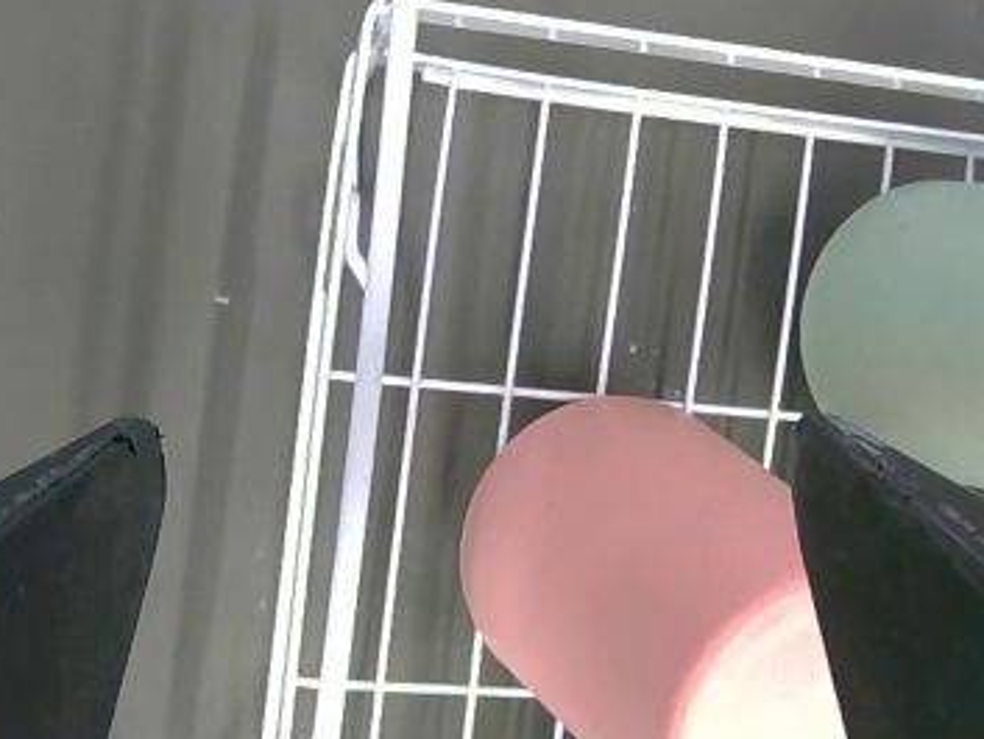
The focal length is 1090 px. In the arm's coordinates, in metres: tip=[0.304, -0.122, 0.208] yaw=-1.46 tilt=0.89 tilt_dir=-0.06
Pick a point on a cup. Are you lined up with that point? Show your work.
Cup: pixel (634, 567)
Spot straight below the gripper: (352, 367)
Error right in the picture ≈ 0.043 m
Error up in the picture ≈ -0.032 m
Picture right, in the arm's axes = (cos(yaw), sin(yaw)) = (cos(-1.46), sin(-1.46)) = (0.111, -0.994)
Picture up, in the arm's axes = (-sin(yaw), cos(yaw)) = (0.994, 0.111)
Move = error right · picture right + error up · picture up = 0.043 · (0.111, -0.994) + (-0.032) · (0.994, 0.111) = (-0.027, -0.046) m
Goal = tip + move = (0.304, -0.122) + (-0.027, -0.046) = (0.277, -0.168) m
Distance to move = √((-0.027)² + (-0.046)²) = 0.053 m
Lined up (within 0.02 m)? 0.053 ≥ 0.02, so no
